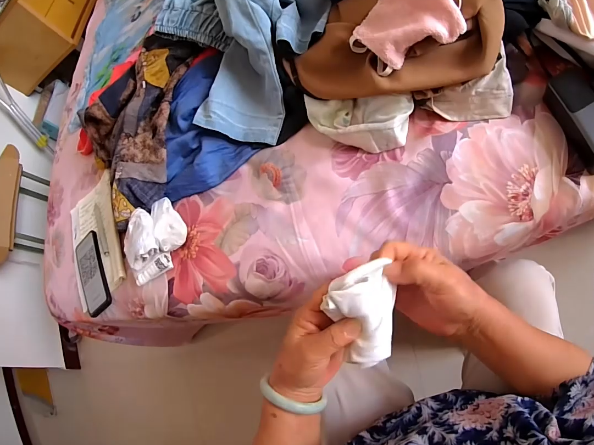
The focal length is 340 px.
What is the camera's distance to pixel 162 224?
19.12 inches

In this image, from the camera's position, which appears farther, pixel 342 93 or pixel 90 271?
pixel 90 271

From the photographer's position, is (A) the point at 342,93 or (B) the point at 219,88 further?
(B) the point at 219,88

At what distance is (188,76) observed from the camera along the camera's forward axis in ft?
1.63

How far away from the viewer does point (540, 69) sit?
331 mm

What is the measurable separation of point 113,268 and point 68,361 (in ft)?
4.46

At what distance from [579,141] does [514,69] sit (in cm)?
13.2

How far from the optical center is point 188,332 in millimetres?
1011

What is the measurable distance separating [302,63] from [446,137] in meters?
0.22

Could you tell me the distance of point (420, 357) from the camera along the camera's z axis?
0.81 meters

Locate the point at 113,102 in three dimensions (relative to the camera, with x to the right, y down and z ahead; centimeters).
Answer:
(-37.1, -22.0, 56.4)

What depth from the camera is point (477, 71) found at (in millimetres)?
311

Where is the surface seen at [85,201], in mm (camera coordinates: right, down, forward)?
(-481, -30, 656)

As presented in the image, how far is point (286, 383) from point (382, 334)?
0.12 meters

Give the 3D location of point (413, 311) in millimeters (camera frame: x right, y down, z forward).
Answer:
(120, 97, 333)

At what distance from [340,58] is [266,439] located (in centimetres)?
46.5

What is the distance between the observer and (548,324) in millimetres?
328

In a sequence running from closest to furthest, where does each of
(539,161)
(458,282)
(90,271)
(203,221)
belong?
(458,282), (539,161), (203,221), (90,271)

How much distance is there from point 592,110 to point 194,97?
56.4cm

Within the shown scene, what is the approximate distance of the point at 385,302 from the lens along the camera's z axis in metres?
0.29

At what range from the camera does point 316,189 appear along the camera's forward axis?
0.43 m

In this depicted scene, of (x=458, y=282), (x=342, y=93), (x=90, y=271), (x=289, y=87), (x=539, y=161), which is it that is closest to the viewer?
(x=458, y=282)

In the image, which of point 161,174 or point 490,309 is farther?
point 161,174
